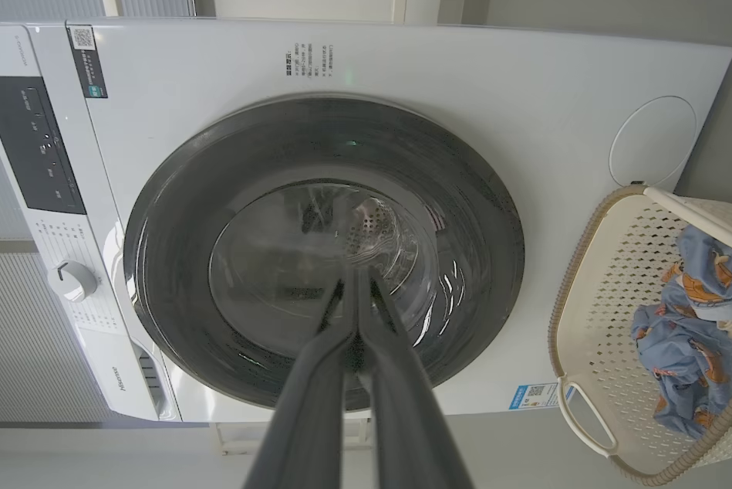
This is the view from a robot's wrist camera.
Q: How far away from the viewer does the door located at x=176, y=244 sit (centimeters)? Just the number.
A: 43.2
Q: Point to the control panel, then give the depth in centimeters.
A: x=33, y=144, 38.9 cm
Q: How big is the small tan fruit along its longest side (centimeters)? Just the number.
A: can't see any small tan fruit
